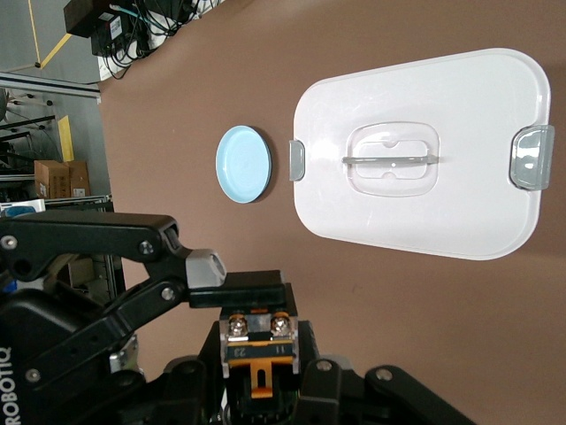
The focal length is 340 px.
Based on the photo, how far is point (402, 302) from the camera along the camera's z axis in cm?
61.8

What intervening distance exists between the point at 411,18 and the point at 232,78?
0.43 m

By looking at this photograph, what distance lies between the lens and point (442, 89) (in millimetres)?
394

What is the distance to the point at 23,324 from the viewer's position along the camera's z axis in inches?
4.99

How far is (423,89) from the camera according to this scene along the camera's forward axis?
40.7 cm

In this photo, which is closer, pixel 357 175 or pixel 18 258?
pixel 18 258

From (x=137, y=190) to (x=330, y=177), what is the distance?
2.922ft

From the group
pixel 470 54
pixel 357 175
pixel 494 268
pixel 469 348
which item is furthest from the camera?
pixel 469 348

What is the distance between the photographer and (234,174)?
0.84m

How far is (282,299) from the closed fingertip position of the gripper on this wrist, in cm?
4.5

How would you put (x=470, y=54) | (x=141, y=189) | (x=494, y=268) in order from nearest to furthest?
(x=470, y=54) < (x=494, y=268) < (x=141, y=189)

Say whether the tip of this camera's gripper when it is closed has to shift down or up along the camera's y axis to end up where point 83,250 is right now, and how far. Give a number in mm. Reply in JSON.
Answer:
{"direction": "up", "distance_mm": 46}

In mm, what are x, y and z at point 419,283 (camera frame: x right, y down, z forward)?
(234, 122, 594)

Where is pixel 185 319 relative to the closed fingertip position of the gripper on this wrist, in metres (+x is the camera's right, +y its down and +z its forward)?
(-0.307, 0.274, 0.921)

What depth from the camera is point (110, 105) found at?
1231mm

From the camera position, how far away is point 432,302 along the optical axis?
1.915ft

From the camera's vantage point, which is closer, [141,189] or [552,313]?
[552,313]

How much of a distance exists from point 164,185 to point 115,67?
45.3 centimetres

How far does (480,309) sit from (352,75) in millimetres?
410

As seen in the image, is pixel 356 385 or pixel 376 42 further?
pixel 376 42

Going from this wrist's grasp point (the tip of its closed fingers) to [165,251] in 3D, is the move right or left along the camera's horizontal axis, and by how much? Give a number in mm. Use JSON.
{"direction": "left", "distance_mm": 35}

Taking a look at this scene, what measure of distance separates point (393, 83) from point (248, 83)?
450 mm

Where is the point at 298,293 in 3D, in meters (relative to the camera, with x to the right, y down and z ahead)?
(0.030, 0.180, 0.776)

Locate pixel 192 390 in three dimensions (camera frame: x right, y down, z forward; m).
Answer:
(-0.028, 0.053, 0.102)

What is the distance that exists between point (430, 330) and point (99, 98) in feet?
4.34

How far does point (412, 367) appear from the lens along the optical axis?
620 mm

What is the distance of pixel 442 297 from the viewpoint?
22.52 inches
